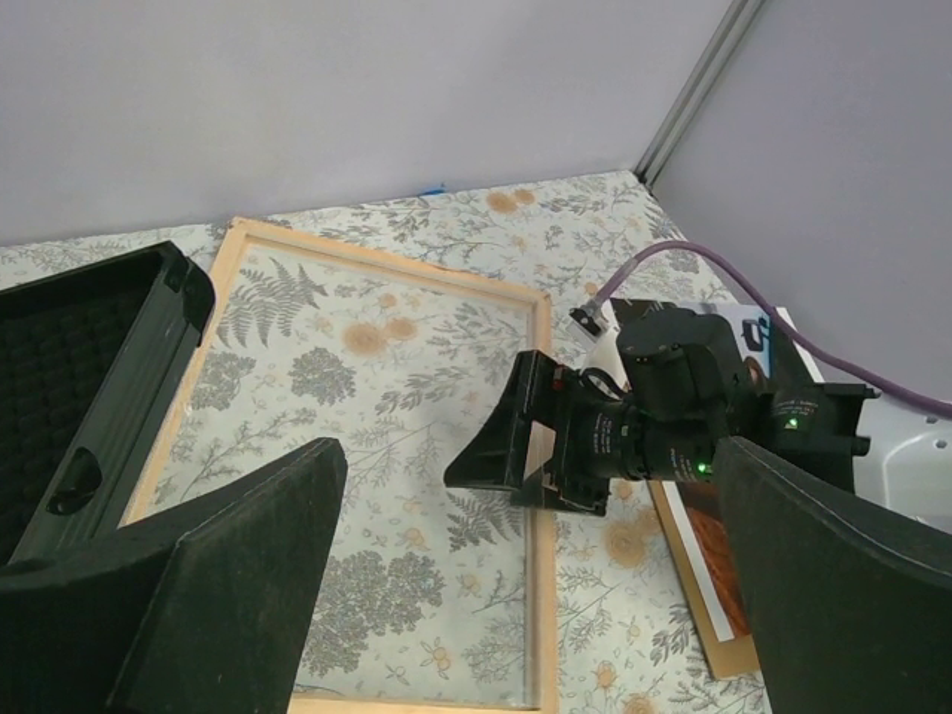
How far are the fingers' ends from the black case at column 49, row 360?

15.6 in.

